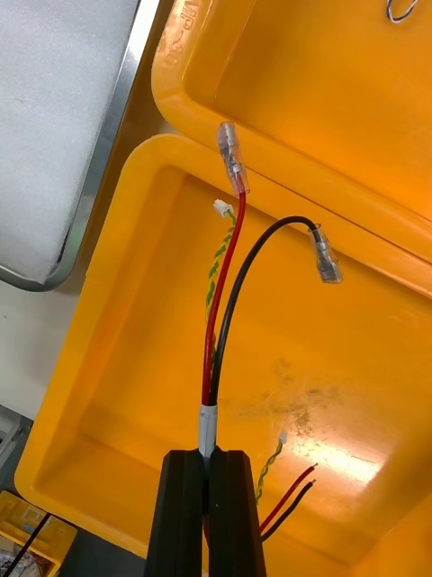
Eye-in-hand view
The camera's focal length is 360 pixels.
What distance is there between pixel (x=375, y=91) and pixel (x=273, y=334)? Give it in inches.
6.7 inches

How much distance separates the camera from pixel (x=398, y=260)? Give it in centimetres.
17.5 centimetres

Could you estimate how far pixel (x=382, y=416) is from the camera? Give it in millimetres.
282 millimetres

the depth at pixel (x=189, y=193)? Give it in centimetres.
24.5 centimetres

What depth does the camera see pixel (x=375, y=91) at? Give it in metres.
0.206 metres

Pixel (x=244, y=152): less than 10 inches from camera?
Yes

